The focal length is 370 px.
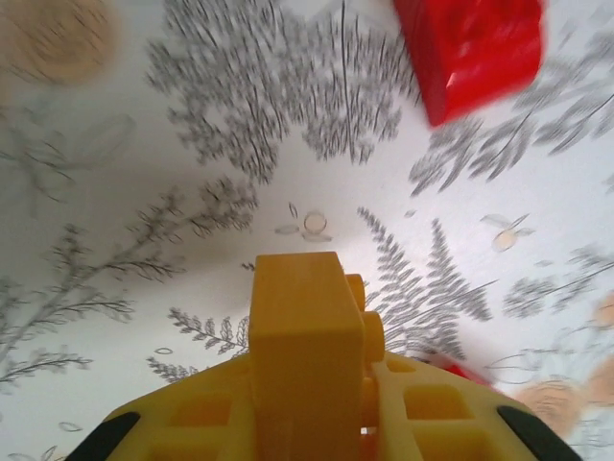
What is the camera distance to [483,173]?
0.432 feet

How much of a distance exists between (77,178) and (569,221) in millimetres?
173

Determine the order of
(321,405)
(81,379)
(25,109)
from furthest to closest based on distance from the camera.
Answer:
(81,379), (25,109), (321,405)

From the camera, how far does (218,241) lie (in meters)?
0.122

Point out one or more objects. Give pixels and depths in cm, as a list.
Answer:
- orange-yellow brick [294, 306]: 6.7 cm

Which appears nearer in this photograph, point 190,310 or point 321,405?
point 321,405

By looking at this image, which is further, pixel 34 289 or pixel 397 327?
pixel 397 327

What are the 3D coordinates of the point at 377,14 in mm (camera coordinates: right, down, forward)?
(20, -66, 113)

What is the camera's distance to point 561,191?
139mm

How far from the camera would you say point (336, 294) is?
0.070 metres

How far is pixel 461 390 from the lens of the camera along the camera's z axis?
6.9 centimetres

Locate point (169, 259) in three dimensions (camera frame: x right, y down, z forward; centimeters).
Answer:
(-4.5, 0.9, 12.0)

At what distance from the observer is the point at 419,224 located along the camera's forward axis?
13.2cm

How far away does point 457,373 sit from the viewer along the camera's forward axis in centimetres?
14.6

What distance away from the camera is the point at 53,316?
0.389 feet

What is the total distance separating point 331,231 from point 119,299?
0.239 ft

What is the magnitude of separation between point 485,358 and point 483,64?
0.113 metres
